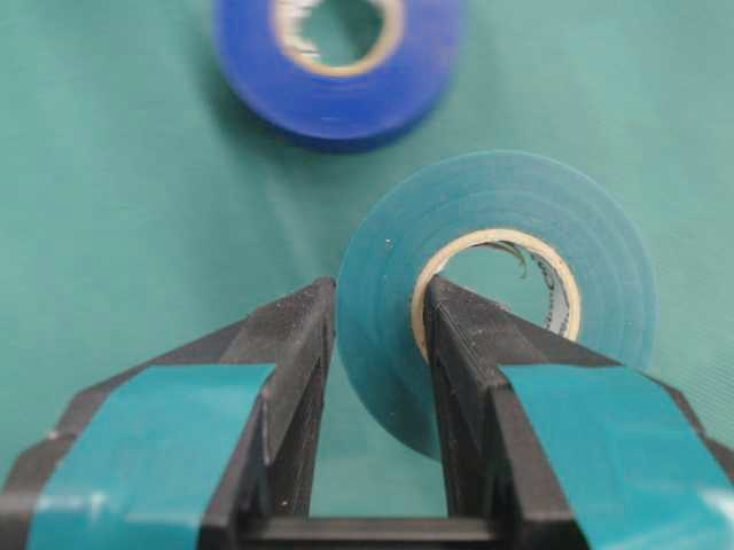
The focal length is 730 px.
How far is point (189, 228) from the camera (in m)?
0.233
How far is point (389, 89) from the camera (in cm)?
21.7
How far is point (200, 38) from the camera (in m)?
0.240
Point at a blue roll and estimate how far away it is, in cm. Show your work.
Location: (352, 108)
Edges: (226, 75), (447, 75)
Span in pixels = 447 - 226 = 221 px
Physical span ≈ 6.6 cm
Depth = focal length · physical span / span in pixels = 730 · 6.6 / 221 = 21.8 cm
